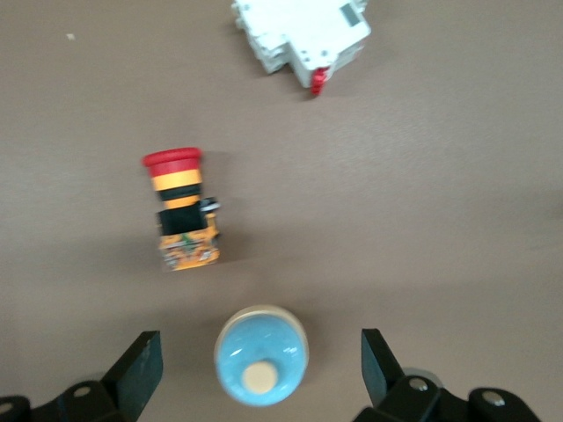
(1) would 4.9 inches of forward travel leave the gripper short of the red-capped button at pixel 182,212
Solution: No.
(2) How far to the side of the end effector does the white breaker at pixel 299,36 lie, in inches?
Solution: Right by 0.8 inches.
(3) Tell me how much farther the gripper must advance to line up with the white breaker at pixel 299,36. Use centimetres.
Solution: Around 6.0 centimetres.
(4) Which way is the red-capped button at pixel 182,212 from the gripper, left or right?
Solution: Left.
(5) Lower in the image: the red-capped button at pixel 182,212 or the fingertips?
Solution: The fingertips.
